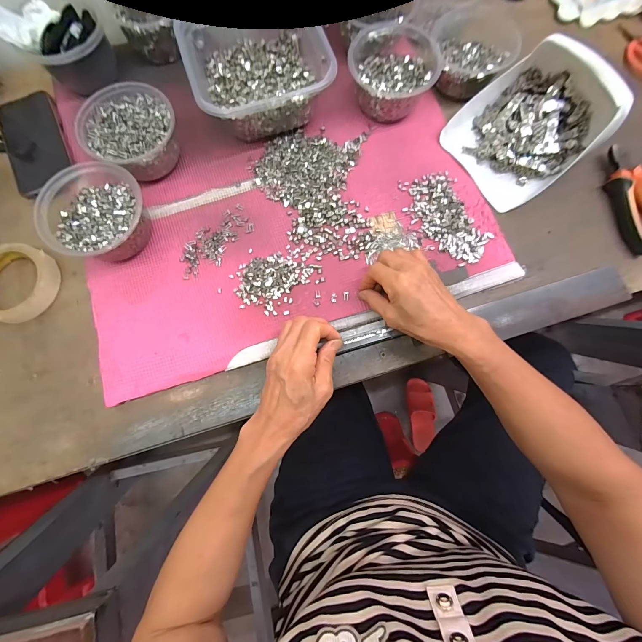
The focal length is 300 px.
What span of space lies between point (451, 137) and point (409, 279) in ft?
0.863

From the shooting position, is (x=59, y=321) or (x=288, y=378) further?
(x=59, y=321)

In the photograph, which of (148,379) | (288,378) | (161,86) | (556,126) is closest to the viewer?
(288,378)

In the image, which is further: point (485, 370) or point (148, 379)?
point (148, 379)

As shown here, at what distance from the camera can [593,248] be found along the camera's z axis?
400mm

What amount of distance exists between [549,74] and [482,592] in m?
0.598

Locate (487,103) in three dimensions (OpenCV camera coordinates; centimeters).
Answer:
(23.4, -30.5, 42.6)

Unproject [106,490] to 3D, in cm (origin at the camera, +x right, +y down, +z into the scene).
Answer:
(-56.7, 45.0, 80.2)

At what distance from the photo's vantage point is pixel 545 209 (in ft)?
1.356

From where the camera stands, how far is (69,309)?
386 mm

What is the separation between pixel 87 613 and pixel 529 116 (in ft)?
2.738

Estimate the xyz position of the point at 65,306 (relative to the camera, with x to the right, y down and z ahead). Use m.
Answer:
(-0.327, -0.019, 0.387)

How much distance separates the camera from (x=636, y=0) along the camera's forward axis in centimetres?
47.0

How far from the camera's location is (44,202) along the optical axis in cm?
34.3

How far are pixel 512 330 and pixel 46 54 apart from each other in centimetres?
69.1

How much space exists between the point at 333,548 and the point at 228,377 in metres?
0.250

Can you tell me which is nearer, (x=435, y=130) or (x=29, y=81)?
(x=435, y=130)

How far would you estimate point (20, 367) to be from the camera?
1.208ft

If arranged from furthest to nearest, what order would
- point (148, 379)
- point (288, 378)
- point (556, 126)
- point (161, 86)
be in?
1. point (161, 86)
2. point (556, 126)
3. point (148, 379)
4. point (288, 378)

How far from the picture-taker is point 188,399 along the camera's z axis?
362 mm

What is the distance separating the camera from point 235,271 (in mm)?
384

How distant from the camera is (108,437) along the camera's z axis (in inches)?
13.83

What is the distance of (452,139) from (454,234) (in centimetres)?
14.6
